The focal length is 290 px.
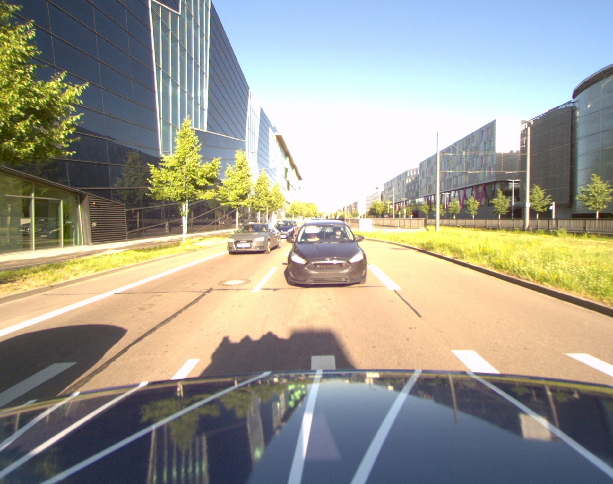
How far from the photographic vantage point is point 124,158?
693 inches

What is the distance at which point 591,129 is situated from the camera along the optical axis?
45.1 meters

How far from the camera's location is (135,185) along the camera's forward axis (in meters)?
18.9

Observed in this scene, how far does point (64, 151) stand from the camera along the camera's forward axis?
7069 mm

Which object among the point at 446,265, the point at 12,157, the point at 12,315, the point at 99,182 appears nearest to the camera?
the point at 12,315

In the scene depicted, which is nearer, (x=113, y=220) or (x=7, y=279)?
(x=7, y=279)

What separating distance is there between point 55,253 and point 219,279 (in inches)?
387

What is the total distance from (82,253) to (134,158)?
7.97 meters

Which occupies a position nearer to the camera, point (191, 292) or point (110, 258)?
point (191, 292)

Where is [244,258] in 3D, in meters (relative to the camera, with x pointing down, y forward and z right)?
(0.64, 12.62, -2.62)

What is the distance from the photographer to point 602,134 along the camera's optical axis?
142 ft

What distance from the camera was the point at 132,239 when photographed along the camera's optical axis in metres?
18.7

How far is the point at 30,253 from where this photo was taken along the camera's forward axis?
12908 millimetres

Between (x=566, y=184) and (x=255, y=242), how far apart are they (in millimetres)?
64655

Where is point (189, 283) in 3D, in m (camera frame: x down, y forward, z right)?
(1.08, 8.17, -3.16)

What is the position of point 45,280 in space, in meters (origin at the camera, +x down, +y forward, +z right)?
(0.99, 8.15, -6.88)

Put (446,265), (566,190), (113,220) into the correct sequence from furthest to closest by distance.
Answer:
(566,190) > (113,220) > (446,265)

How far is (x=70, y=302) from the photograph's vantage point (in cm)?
650

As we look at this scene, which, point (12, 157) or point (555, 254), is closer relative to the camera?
point (12, 157)

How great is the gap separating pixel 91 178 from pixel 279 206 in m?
31.0

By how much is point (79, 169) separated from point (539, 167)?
247ft

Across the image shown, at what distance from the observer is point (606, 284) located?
5.82m

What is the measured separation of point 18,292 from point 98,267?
3309 mm
